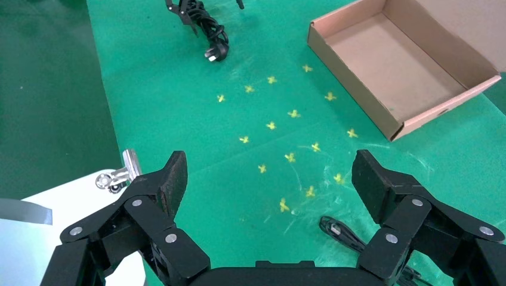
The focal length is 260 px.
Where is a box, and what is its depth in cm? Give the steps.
Pixel: (410, 71)
Endpoints: (352, 95), (440, 22)
Apparent span = √((440 − 352)² + (95 − 22)²) = 114 px
Real span ≈ 19.6 cm
Depth = focal length × real span / apparent span = 260 × 19.6 / 114 = 44.7 cm
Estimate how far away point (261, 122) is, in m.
0.427
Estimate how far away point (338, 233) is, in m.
0.346
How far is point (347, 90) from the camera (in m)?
0.447
